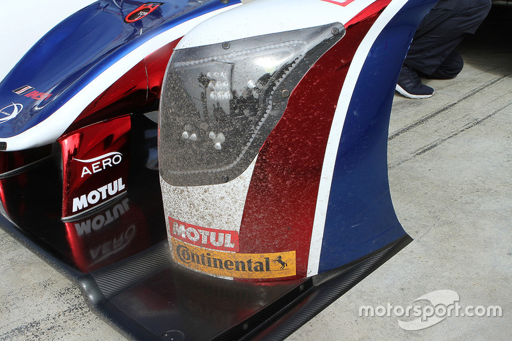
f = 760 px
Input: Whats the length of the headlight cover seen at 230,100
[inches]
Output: 18.7 in
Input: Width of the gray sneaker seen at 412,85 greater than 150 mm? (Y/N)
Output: N
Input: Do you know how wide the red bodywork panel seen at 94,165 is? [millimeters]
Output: 213 mm
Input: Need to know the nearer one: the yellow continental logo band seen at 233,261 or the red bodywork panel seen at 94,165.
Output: the yellow continental logo band
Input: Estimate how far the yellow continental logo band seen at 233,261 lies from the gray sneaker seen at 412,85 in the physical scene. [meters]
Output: 1.573 m
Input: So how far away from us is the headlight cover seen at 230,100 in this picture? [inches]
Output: 60.8 in
